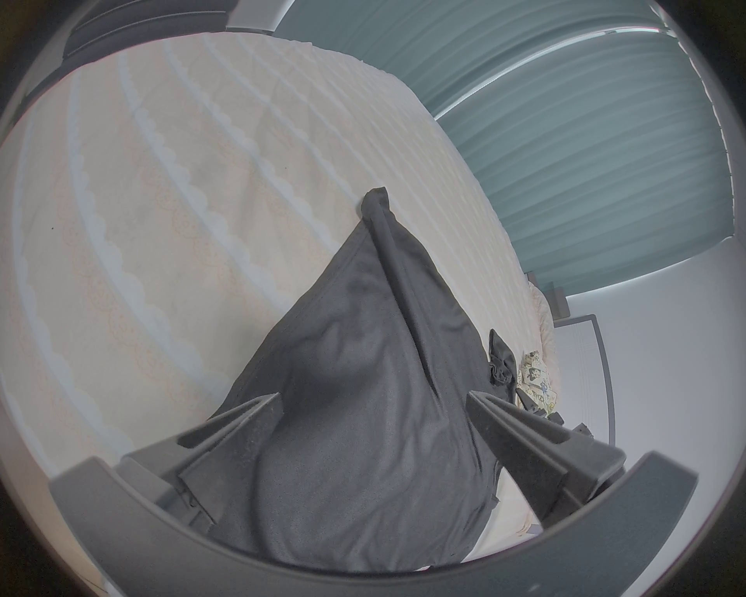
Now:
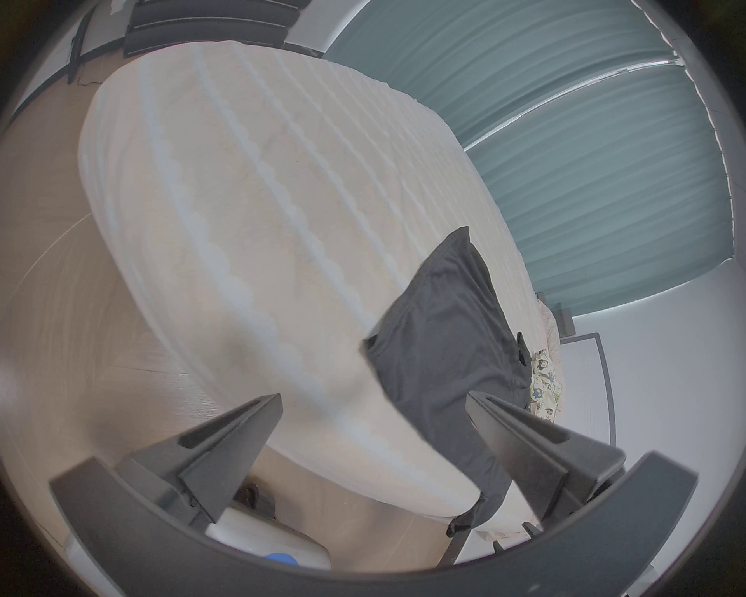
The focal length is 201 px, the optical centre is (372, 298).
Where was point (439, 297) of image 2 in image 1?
[314, 383]
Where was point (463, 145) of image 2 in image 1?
[435, 111]
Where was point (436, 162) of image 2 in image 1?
[371, 126]
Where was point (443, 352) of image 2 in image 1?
[323, 473]
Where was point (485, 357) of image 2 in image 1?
[434, 425]
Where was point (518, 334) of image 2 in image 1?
[501, 346]
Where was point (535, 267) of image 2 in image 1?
[525, 245]
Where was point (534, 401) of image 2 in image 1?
hidden
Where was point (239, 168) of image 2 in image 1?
out of view
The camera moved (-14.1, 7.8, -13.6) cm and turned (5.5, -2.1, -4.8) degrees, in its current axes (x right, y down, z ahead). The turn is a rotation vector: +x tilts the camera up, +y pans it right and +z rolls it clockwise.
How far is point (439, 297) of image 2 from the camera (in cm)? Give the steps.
Match in image 1: (314, 383)
Lens distortion: small
With the camera's turn undone = (314, 383) rotated by (-5.5, 2.1, 4.8) degrees = (312, 401)
Disparity in x = 312 − 439 = -127 px
Pixels from centre = 312 − 372 = -60 px
Depth = (focal length × move right − pixels from centre × move ahead) / disparity = (201 × (-14.1) − (-60) × (-13.6)) / (-127) = (-2834.1 − 816) / (-127) = -3650.1 / (-127) = 28.7 cm
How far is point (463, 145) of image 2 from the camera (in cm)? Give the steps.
Match in image 1: (435, 111)
Lens distortion: too large to triangulate
Estimated depth ≈ 119.6 cm
